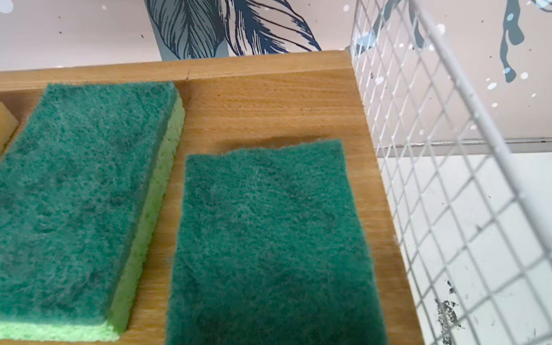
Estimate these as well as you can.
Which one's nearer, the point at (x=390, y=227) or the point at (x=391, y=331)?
The point at (x=391, y=331).
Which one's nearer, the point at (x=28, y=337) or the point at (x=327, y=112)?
The point at (x=28, y=337).
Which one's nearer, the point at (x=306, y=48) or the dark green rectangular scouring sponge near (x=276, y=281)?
The dark green rectangular scouring sponge near (x=276, y=281).
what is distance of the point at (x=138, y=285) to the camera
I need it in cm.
I'd say 13.8 cm.
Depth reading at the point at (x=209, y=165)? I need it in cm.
Depth: 14.6 cm.
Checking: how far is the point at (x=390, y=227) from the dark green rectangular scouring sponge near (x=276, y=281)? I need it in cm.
Best guess: 6.0 cm.
